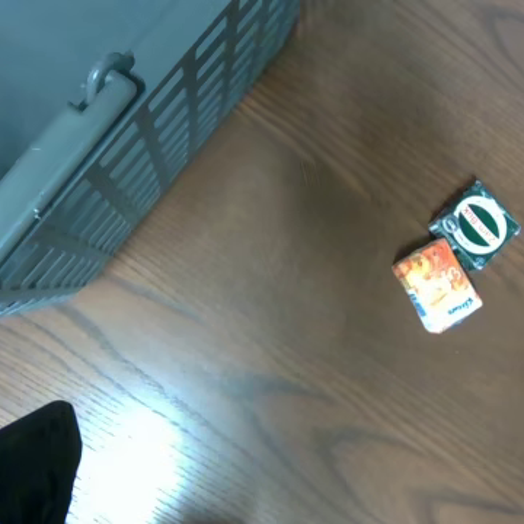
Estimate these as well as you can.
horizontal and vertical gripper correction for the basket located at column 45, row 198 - 0.090 m to the left, then 0.019 m up
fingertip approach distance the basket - 0.089 m
